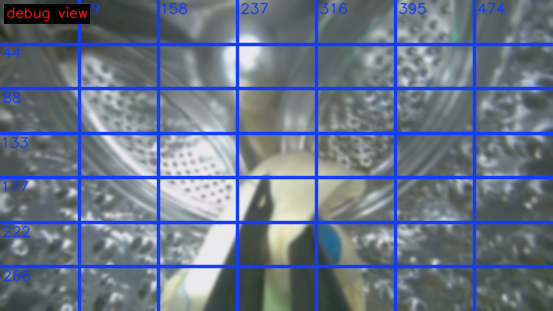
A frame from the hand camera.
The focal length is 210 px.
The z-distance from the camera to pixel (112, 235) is 0.229 meters.
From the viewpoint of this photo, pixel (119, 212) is 0.247 meters away.
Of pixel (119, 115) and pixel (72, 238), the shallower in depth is pixel (72, 238).
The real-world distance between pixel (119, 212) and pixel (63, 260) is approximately 0.069 meters.
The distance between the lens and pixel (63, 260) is 0.185 meters.
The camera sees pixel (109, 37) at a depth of 0.217 meters.
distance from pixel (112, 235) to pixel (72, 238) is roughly 0.036 meters
